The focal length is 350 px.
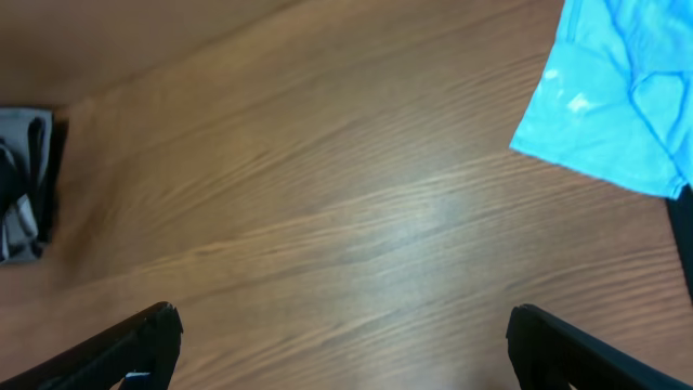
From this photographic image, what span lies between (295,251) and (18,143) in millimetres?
550

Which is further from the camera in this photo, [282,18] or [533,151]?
[282,18]

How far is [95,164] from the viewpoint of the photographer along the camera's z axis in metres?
0.675

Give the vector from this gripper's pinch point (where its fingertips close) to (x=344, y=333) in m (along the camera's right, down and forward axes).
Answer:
(0.002, 0.157, 0.388)

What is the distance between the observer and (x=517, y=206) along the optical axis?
456 mm

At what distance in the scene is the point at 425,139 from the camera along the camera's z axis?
1.667 feet

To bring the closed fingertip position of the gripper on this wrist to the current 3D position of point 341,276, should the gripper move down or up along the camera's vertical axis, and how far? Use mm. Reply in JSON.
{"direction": "down", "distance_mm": 83}

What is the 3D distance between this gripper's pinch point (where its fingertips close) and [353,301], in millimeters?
410

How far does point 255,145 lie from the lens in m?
0.584

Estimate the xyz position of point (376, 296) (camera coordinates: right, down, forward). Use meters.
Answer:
(0.045, 0.141, 0.481)

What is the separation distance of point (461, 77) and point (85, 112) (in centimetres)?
73.1

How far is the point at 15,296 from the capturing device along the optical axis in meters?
0.659

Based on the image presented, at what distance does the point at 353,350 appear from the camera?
1.558ft

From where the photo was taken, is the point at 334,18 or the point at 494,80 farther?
the point at 334,18

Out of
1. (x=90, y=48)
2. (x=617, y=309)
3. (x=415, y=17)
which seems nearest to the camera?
(x=617, y=309)

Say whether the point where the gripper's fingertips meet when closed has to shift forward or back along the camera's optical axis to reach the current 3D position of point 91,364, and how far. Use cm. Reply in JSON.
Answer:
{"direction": "back", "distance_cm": 3.2}

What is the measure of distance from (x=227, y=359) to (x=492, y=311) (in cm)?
38.2

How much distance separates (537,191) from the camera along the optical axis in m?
0.453

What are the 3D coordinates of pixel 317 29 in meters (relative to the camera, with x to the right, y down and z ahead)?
(-0.044, -0.279, 0.597)

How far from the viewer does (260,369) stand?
1.656 feet

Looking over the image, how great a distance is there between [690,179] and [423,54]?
366 mm

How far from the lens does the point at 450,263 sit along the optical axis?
464 millimetres

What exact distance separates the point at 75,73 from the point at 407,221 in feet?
2.176

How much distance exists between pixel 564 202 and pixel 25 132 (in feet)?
2.902

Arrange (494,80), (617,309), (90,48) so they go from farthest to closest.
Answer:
1. (90,48)
2. (494,80)
3. (617,309)

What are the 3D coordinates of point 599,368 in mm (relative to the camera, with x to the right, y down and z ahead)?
(46, 32, 63)
